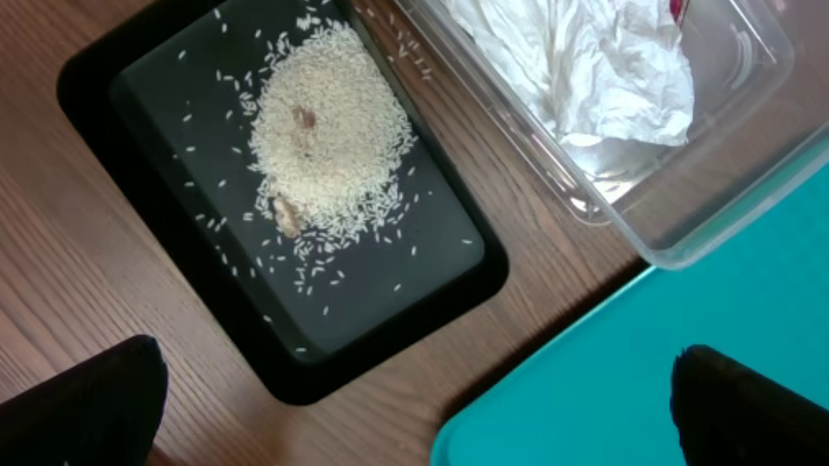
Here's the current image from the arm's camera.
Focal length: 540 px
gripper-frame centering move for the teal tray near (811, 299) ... 29.7 centimetres to the right / 18.7 centimetres down
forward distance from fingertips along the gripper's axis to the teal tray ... 25.1 centimetres
